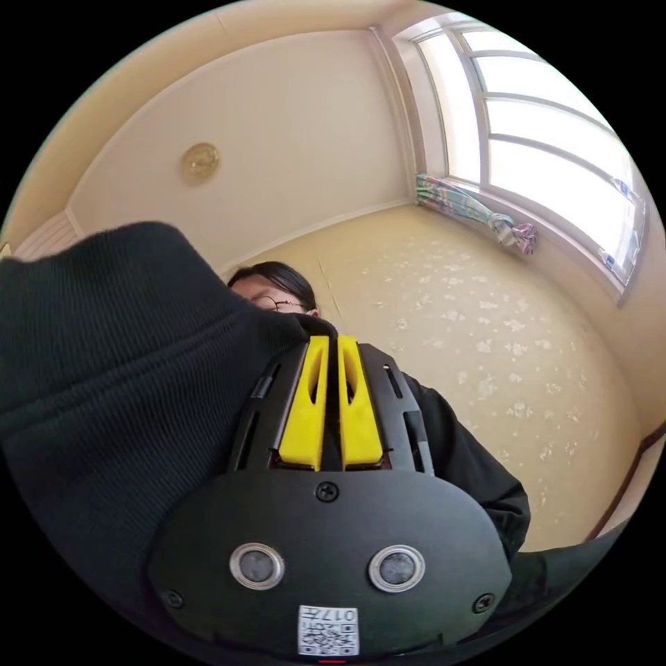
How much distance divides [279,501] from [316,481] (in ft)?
0.041

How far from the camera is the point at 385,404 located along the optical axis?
78 millimetres

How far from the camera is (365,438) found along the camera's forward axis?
6.6cm

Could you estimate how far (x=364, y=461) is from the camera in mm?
60

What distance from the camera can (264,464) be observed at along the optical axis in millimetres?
57

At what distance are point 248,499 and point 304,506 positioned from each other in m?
0.017

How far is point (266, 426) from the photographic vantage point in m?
0.069

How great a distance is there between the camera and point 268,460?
5.8 centimetres

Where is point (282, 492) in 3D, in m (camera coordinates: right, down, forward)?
(-0.016, 0.044, 0.045)

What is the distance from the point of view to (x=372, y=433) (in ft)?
0.223

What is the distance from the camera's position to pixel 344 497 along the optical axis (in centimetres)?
4.5

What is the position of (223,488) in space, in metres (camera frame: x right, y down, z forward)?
(-0.035, 0.046, 0.044)

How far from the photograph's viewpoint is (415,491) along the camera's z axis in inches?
1.76

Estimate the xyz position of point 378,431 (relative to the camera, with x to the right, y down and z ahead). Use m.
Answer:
(0.016, 0.035, 0.069)
